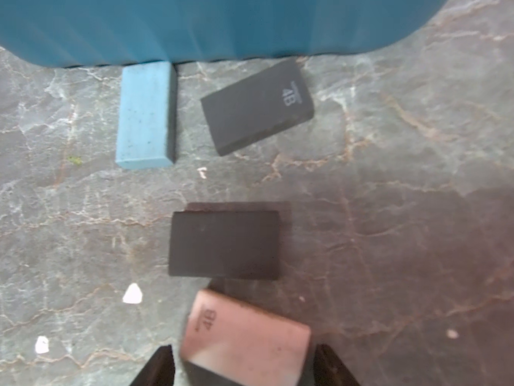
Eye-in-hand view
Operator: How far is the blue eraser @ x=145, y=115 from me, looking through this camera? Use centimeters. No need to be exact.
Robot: 12cm, roughly.
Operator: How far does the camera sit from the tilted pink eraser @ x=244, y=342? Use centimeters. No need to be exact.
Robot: Around 9cm.
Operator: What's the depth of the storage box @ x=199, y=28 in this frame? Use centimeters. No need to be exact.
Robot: Depth: 10cm.
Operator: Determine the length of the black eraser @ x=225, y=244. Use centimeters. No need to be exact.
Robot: Approximately 4cm.
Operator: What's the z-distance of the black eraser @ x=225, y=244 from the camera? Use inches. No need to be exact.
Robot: Roughly 4in from the viewpoint.
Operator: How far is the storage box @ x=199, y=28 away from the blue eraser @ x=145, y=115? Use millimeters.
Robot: It comes to 41mm.
